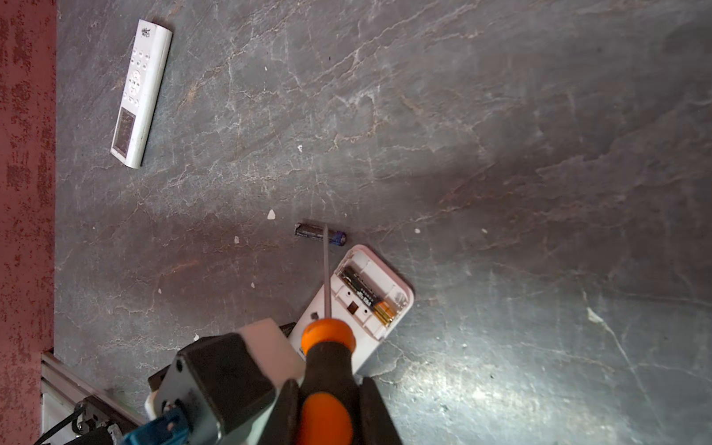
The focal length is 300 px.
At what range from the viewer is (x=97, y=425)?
1.219 ft

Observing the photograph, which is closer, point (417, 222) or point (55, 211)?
point (417, 222)

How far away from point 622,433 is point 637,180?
0.373 ft

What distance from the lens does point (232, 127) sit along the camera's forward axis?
0.905ft

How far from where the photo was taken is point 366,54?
21.7 cm

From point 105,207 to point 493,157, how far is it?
485 millimetres

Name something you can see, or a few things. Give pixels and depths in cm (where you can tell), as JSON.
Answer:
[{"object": "loose battery", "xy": [308, 230], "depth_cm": 23.4}, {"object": "orange-and-black screwdriver", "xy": [327, 359]}]

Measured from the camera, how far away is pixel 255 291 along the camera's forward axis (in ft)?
0.856

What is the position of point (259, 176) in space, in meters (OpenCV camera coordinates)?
(-0.088, -0.039, 0.260)

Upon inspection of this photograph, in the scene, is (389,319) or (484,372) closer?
(484,372)

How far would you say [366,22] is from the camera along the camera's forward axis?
0.217 metres

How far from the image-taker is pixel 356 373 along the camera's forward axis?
0.218 metres

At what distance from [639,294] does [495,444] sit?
0.344ft

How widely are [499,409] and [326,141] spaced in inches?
7.74

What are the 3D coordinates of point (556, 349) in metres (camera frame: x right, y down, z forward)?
(0.103, 0.063, 0.169)

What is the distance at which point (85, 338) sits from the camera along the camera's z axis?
1.364ft

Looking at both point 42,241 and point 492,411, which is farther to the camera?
point 42,241

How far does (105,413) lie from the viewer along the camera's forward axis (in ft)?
1.194
